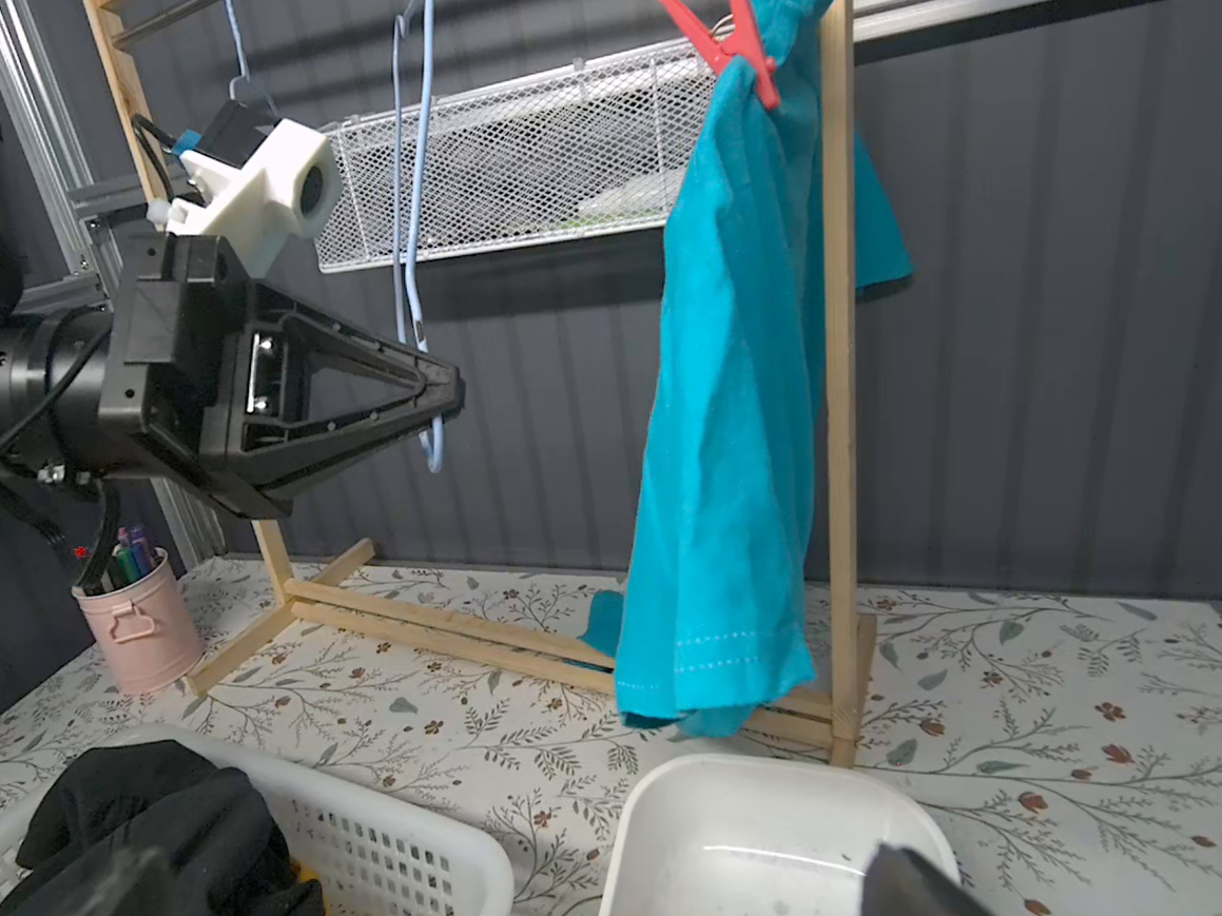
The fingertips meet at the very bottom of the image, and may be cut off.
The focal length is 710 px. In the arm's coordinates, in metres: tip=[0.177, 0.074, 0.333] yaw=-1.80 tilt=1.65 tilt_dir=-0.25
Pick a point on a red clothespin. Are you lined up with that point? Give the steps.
Red clothespin: pixel (742, 45)
Spot straight below the gripper: below the picture
Error right in the picture ~ 0.094 m
Error up in the picture ~ 0.207 m
Picture right, in the arm's axes = (cos(yaw), sin(yaw)) = (cos(-1.80), sin(-1.80)) = (-0.227, -0.974)
Picture up, in the arm's axes = (-sin(yaw), cos(yaw)) = (0.974, -0.227)
Move = error right * picture right + error up * picture up = 0.094 * (-0.227, -0.974) + 0.207 * (0.974, -0.227) = (0.180, -0.139) m
New position = tip + move = (0.177, 0.074) + (0.180, -0.139) = (0.357, -0.065) m
Length of the move = sqrt(0.180**2 + (-0.139)**2) = 0.227 m
Lined up (within 0.02 m)? 0.227 >= 0.02, so no
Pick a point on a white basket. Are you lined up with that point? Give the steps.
White basket: pixel (420, 880)
Spot straight below the gripper: below the picture
Error right in the picture ~ -0.108 m
Error up in the picture ~ 0.227 m
Picture right, in the arm's axes = (cos(yaw), sin(yaw)) = (cos(-1.80), sin(-1.80)) = (-0.227, -0.974)
Picture up, in the arm's axes = (-sin(yaw), cos(yaw)) = (0.974, -0.227)
Move = error right * picture right + error up * picture up = -0.108 * (-0.227, -0.974) + 0.227 * (0.974, -0.227) = (0.246, 0.054) m
New position = tip + move = (0.177, 0.074) + (0.246, 0.054) = (0.423, 0.128) m
Length of the move = sqrt(0.246**2 + 0.054**2) = 0.252 m
Lined up (within 0.02 m)? 0.252 >= 0.02, so no
